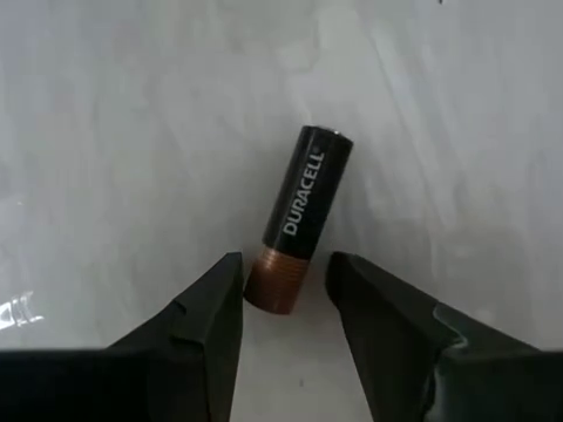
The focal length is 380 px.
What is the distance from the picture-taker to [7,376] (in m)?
0.035

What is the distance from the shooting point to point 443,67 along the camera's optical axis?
4.01 inches

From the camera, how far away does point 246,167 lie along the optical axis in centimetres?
10.7

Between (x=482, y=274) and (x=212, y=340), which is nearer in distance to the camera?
(x=212, y=340)

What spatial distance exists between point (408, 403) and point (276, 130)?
71 millimetres

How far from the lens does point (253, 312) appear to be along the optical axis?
4.33 inches

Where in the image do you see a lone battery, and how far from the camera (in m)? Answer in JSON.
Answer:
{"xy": [297, 218], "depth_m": 0.094}

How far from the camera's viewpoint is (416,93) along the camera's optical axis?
10.3 centimetres

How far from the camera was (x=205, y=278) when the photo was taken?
8.7 cm

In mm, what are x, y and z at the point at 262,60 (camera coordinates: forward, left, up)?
(105, 5, 41)

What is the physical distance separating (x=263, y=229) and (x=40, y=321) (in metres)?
0.076

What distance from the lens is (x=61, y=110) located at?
11.0cm

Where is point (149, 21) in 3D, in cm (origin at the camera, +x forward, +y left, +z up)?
(10.6, 3.7, 5.4)

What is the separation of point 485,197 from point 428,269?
0.077 ft

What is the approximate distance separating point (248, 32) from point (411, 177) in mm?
59

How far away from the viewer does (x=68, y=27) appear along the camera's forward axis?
0.108 meters

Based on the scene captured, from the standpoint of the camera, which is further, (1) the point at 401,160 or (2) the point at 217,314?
(1) the point at 401,160
